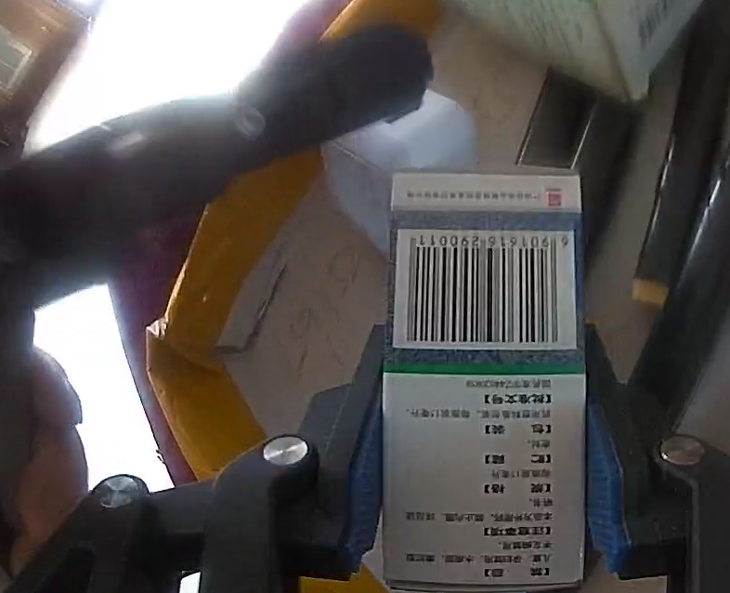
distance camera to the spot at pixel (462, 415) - 0.098 m
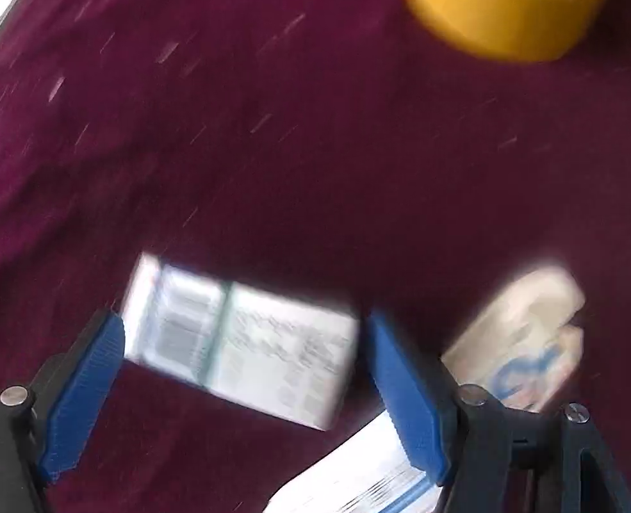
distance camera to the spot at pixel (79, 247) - 0.208 m
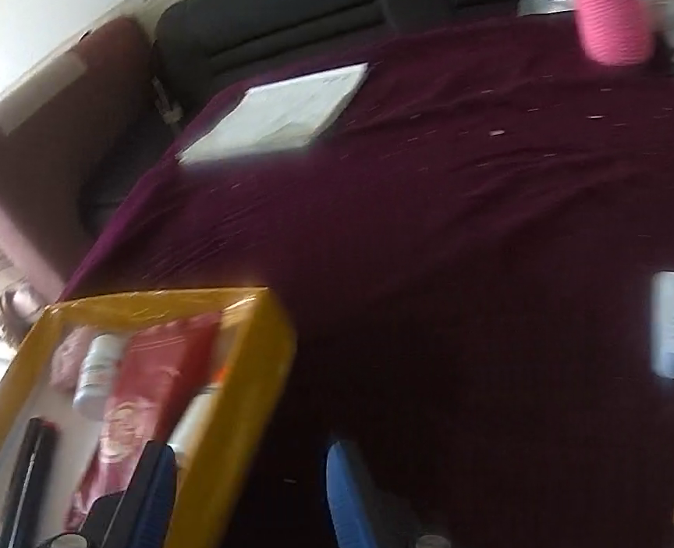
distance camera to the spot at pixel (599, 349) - 0.221 m
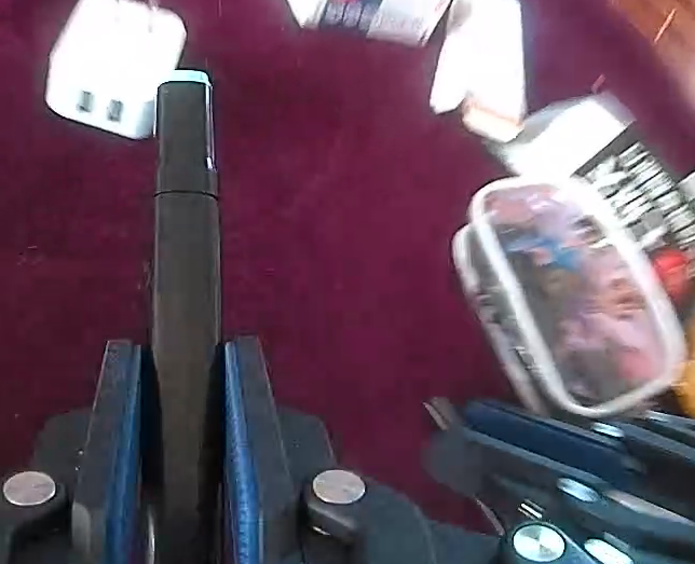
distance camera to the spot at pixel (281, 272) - 0.219 m
